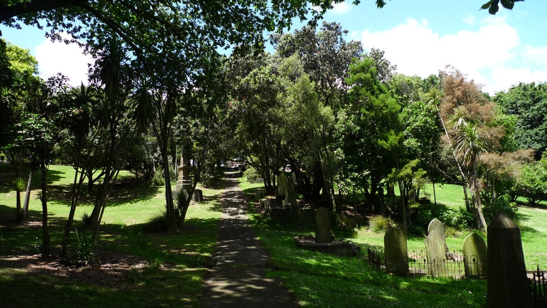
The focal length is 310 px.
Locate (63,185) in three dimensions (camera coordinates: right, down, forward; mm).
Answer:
(-18440, 2803, 27297)

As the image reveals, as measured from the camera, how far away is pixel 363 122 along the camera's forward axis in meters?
19.9

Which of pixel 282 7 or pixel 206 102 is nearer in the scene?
pixel 282 7

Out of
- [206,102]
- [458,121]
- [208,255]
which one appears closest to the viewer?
[208,255]

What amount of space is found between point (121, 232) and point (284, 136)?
10.3 metres

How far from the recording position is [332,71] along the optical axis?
24281mm

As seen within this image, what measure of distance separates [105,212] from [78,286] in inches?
598

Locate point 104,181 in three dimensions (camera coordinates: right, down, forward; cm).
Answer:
(-676, 111, 1241)

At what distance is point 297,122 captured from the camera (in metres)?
18.4

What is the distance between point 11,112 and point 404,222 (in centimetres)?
1806

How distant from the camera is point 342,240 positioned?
584 inches

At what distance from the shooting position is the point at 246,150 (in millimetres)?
23031

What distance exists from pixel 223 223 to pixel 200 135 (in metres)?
4.89

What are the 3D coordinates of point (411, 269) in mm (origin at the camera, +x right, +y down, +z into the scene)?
(4632, 3874, 10438)

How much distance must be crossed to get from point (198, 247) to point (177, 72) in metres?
6.55

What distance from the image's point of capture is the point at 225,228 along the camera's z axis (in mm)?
15250

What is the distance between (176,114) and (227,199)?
43.4 ft

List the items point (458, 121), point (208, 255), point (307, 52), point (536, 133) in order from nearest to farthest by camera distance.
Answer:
point (208, 255)
point (458, 121)
point (307, 52)
point (536, 133)

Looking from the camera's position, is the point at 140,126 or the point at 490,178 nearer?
the point at 140,126

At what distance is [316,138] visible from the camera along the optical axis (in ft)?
61.1

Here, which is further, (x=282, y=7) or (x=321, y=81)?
(x=321, y=81)

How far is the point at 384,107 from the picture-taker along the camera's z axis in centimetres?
1811

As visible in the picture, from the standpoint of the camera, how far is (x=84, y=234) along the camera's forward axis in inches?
320
